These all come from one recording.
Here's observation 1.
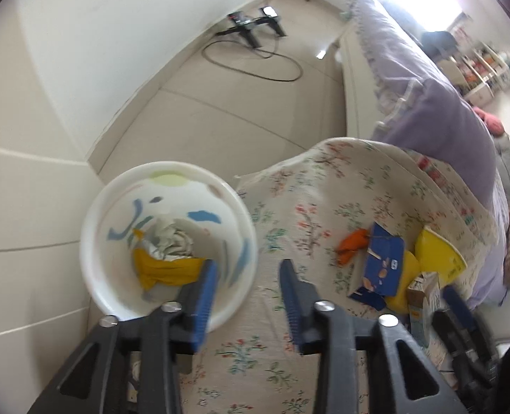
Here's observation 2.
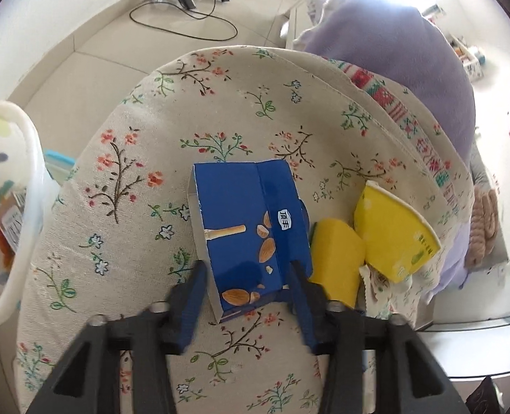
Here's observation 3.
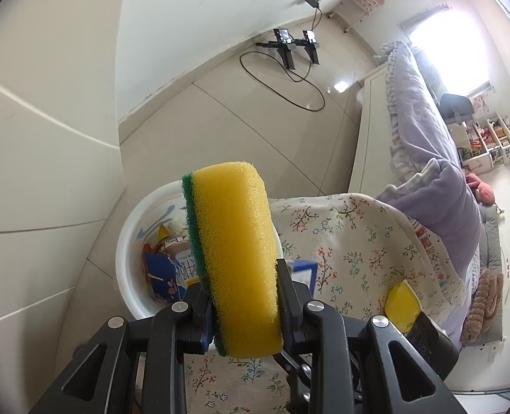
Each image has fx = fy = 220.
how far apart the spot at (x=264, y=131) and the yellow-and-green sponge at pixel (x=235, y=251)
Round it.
That's roughly 66 cm.
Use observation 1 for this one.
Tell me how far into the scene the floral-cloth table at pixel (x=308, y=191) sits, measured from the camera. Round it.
Around 25 cm.
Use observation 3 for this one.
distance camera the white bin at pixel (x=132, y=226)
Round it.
The camera is 19 cm from the white bin at pixel (x=132, y=226).
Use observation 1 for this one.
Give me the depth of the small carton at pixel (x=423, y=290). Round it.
20 cm or so.
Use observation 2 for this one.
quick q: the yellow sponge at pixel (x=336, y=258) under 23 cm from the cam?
Yes.
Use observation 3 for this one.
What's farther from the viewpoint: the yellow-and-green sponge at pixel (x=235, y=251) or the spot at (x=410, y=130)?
The spot at (x=410, y=130), it's more distant.
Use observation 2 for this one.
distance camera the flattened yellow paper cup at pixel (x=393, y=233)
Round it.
About 17 cm.
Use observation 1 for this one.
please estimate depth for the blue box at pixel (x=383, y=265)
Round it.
About 24 cm.
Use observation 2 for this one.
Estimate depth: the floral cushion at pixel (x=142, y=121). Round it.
12 cm from the camera.
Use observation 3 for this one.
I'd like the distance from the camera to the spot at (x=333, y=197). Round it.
About 33 cm from the camera.
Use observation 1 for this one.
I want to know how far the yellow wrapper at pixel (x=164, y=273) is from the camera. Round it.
It's 30 cm away.
